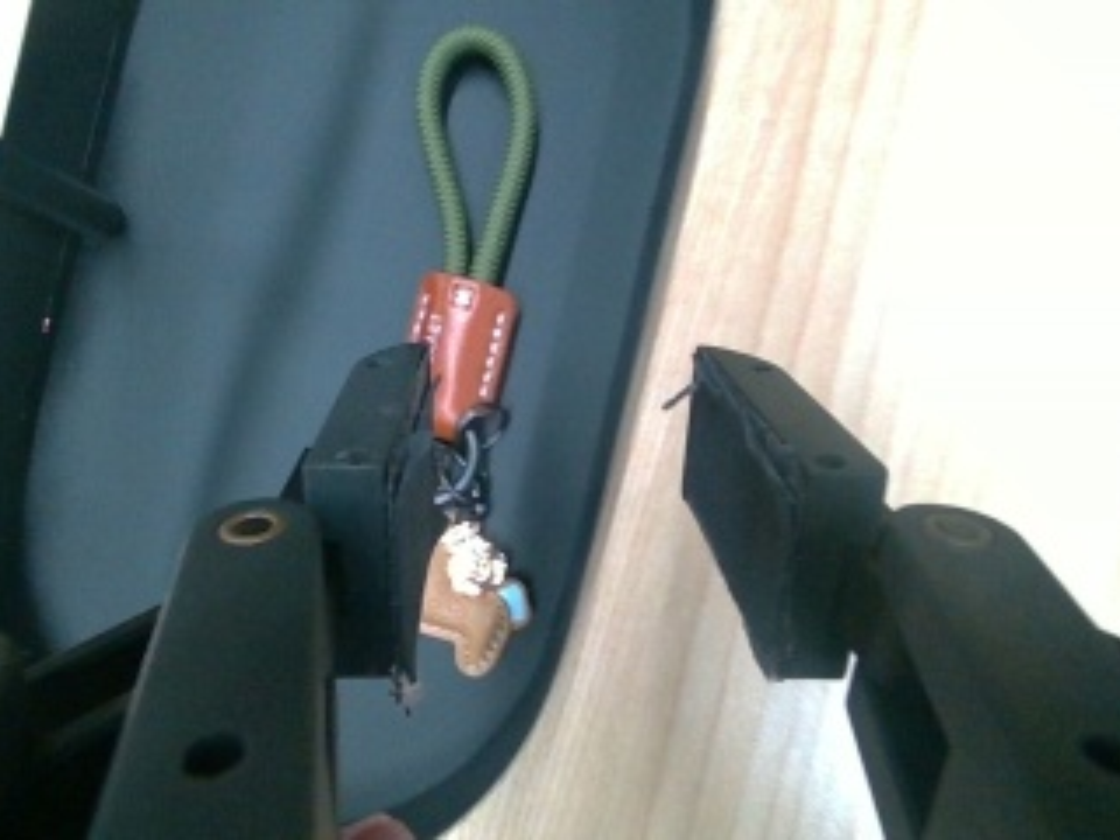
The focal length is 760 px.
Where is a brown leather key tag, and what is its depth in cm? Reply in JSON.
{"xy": [467, 316], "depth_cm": 19.0}
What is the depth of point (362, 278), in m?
0.200
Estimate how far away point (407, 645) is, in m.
0.088
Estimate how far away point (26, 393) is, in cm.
19.8
